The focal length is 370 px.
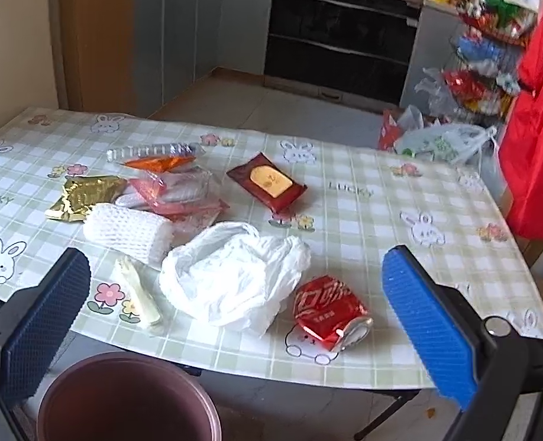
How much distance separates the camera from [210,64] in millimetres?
2148

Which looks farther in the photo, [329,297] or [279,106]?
[279,106]

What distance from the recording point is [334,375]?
0.422m

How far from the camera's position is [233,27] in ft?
6.822

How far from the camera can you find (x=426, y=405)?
85.9 centimetres

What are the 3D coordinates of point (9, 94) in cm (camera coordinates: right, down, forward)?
(-69.9, -30.5, 74.3)

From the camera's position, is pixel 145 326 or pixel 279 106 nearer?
pixel 145 326

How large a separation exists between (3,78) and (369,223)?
943 millimetres

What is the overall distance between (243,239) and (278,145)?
37.4 cm

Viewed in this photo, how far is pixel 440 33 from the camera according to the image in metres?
1.738

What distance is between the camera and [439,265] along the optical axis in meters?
0.585

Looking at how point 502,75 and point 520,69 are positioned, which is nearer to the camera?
point 520,69

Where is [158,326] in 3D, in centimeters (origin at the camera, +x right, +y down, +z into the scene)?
(-13.9, 14.1, 43.9)

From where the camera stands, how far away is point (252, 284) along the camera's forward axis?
0.407 meters

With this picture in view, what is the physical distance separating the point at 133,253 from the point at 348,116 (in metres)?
1.886

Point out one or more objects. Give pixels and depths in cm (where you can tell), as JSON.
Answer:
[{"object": "white plastic bag", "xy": [230, 279], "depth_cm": 41.5}, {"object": "checked table", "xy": [385, 244]}, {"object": "dark red packet", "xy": [267, 181], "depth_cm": 66.8}, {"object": "pale strip", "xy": [137, 292], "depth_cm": 45.7}, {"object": "pink bin", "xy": [127, 428], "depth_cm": 58.7}, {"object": "snack rack", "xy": [484, 55], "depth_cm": 129.3}]

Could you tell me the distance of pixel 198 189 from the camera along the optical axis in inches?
22.60

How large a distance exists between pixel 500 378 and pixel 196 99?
7.078ft
